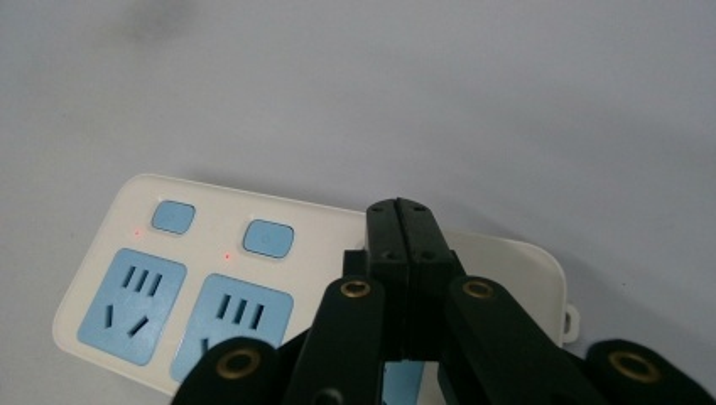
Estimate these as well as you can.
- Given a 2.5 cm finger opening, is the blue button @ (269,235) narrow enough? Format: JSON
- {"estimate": true}
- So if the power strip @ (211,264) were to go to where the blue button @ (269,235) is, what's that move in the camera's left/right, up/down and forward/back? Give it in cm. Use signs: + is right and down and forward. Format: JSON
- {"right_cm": 2.0, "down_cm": -1.0, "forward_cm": -0.1}
